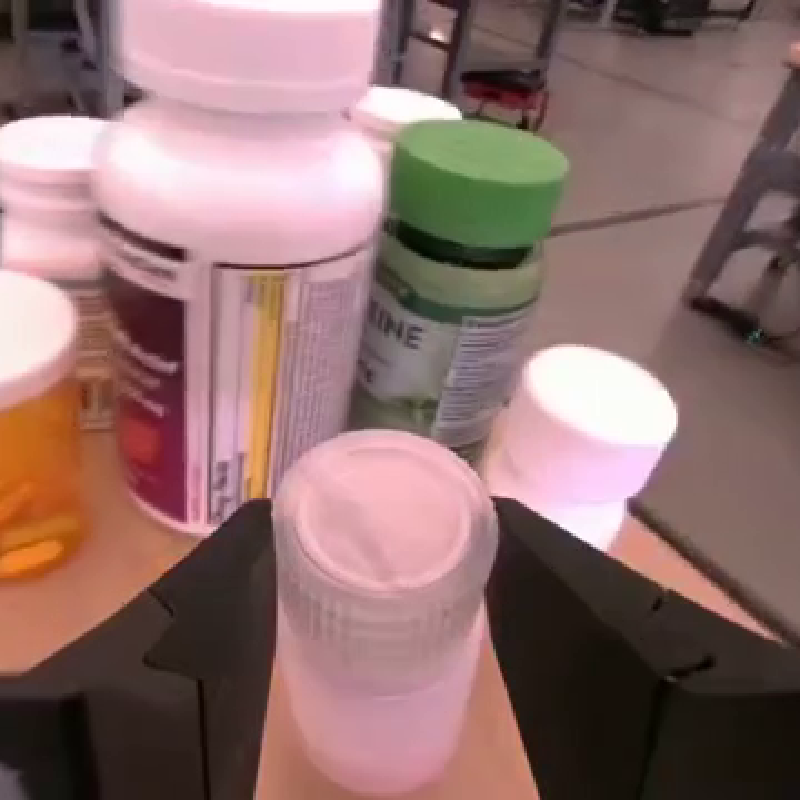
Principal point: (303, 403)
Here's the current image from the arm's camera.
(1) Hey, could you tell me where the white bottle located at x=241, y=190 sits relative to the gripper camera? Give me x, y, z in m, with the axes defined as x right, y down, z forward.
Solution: (-0.012, -0.040, 0.134)
